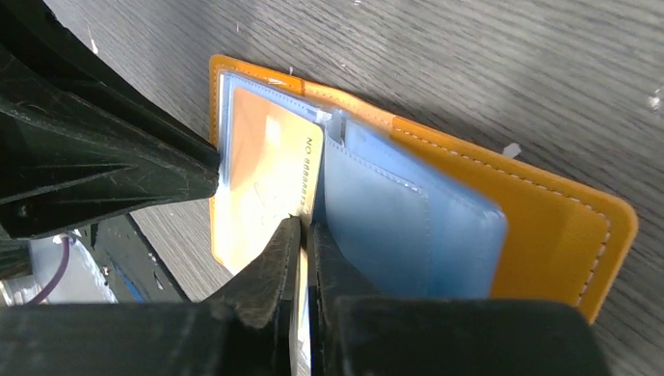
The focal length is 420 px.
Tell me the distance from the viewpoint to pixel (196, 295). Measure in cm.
The depth is 25.2 cm.
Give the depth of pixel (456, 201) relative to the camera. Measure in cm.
Roughly 9.8 cm.
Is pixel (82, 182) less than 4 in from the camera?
no
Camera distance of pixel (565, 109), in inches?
It's about 3.7 in away.
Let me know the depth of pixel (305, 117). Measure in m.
Roughly 0.133 m.
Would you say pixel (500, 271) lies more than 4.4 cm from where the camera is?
yes
